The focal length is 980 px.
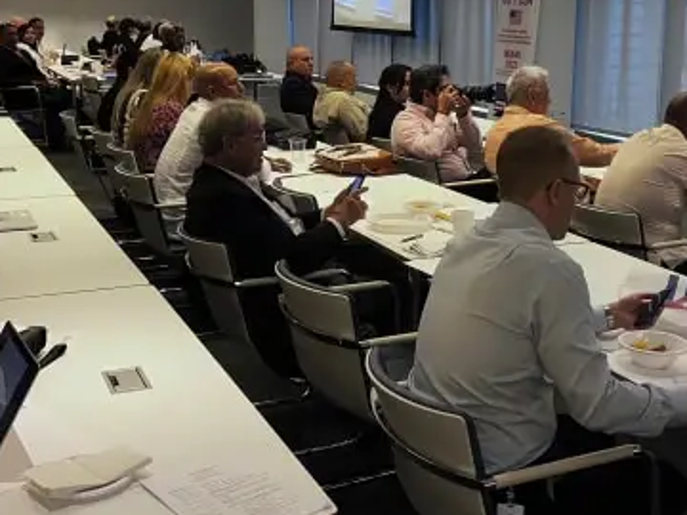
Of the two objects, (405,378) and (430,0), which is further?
(430,0)

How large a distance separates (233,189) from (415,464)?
4.99ft

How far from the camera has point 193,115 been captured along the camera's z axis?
185 inches

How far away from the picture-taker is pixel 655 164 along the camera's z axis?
164 inches

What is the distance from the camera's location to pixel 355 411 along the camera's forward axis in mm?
2995

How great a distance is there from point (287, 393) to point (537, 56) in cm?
643

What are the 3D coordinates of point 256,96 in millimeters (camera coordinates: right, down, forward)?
(-1165, -2185, 13220)

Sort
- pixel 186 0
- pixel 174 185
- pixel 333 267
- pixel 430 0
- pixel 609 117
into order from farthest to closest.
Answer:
pixel 186 0
pixel 430 0
pixel 609 117
pixel 174 185
pixel 333 267

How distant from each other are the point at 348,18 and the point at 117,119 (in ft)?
27.2

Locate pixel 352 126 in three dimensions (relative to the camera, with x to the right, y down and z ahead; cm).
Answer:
(6, -88, 656)

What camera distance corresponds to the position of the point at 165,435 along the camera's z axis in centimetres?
207

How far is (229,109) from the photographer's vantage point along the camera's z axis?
3.46m

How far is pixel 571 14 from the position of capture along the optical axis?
31.1ft

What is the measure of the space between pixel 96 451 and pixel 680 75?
7727 mm

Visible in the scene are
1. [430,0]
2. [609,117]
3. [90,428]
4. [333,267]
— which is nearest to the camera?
[90,428]

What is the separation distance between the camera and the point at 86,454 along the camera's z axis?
1.97 m

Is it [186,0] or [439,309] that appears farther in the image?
[186,0]

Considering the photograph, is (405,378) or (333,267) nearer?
(405,378)

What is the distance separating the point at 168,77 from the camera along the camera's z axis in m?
5.51

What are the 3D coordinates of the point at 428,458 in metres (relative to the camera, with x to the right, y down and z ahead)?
(0.18, 0.42, 2.10)

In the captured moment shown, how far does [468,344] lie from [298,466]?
0.45 metres

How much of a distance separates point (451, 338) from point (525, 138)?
0.47m

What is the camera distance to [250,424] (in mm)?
2112
